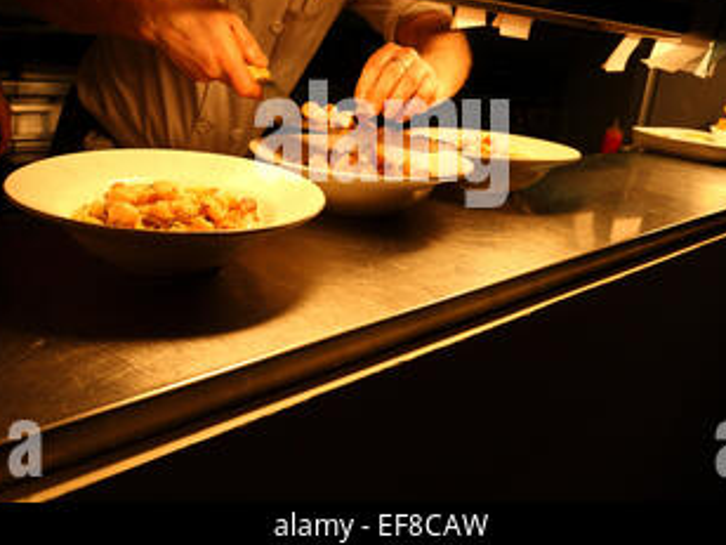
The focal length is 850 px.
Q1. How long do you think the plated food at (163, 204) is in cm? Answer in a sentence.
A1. The real-world length of the plated food at (163, 204) comes to approximately 28.0 centimetres.

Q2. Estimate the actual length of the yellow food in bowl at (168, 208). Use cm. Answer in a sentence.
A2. The longest side of the yellow food in bowl at (168, 208) is approximately 15.5 centimetres.

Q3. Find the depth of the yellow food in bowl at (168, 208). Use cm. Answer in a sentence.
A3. By my estimate, the yellow food in bowl at (168, 208) is 72.8 centimetres from the camera.

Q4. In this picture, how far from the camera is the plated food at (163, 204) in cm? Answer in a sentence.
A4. The camera is separated from the plated food at (163, 204) by 73.3 centimetres.

